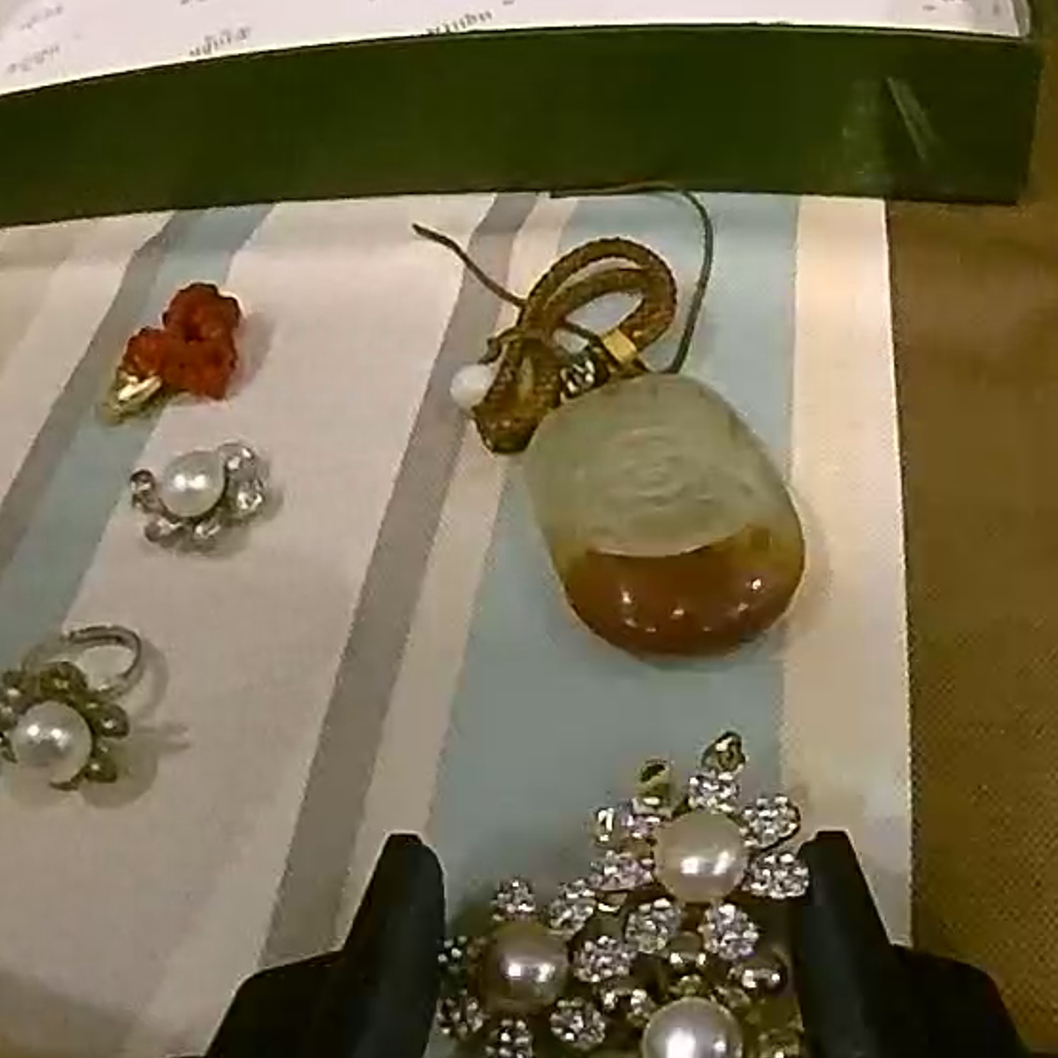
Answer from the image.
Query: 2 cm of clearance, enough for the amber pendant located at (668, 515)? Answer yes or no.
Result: no
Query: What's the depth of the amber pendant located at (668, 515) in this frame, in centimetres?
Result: 15.2 cm
